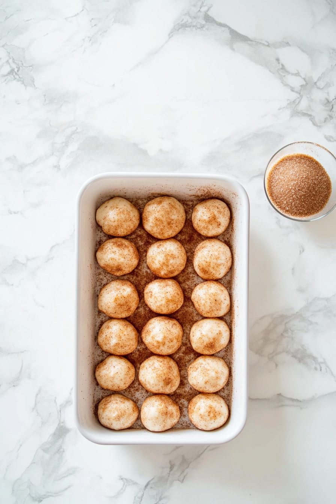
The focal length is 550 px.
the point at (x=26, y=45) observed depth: 28 in
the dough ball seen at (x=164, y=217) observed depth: 26 in
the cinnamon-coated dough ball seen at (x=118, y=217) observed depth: 26 in
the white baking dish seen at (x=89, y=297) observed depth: 26 in
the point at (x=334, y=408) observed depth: 28 in
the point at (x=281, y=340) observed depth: 28 in
